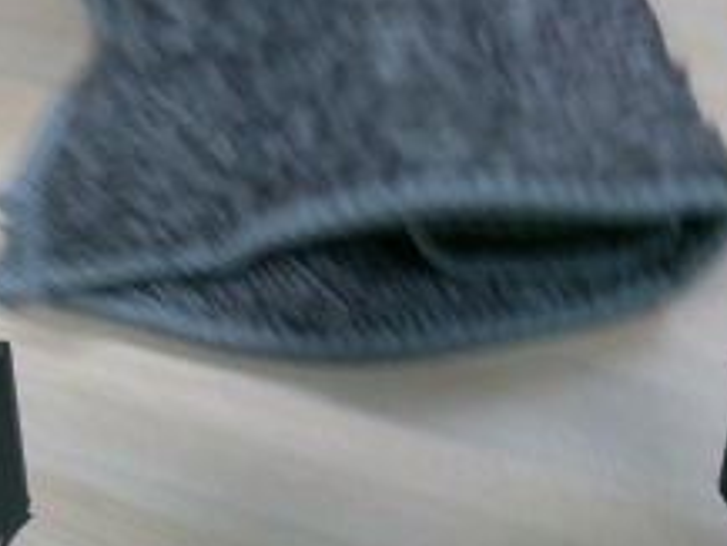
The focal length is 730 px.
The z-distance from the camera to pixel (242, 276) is 12.9 cm.
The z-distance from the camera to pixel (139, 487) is 12.2 cm.
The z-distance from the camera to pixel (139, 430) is 12.7 cm.
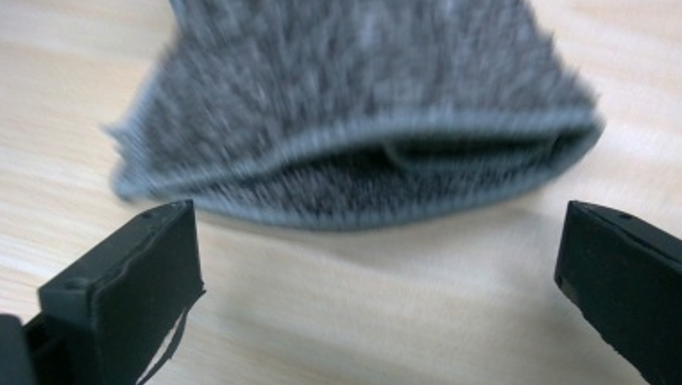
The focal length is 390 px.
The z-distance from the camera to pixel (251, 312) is 10.3 cm.
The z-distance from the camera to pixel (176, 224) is 7.4 cm.
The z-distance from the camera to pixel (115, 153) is 12.9 cm.
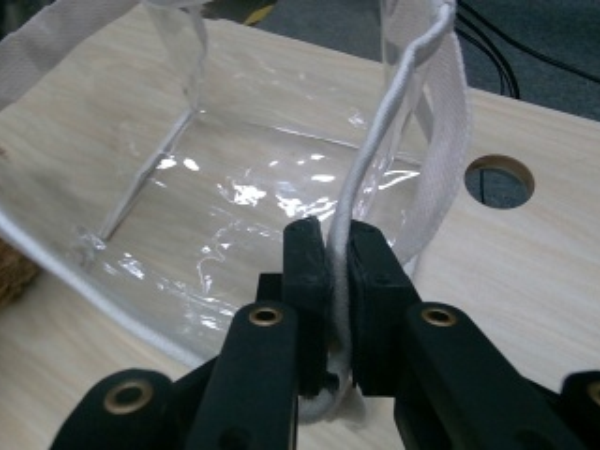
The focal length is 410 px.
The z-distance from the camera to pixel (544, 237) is 28.5 cm.
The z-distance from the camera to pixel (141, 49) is 46.0 cm.
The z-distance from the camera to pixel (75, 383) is 28.6 cm.
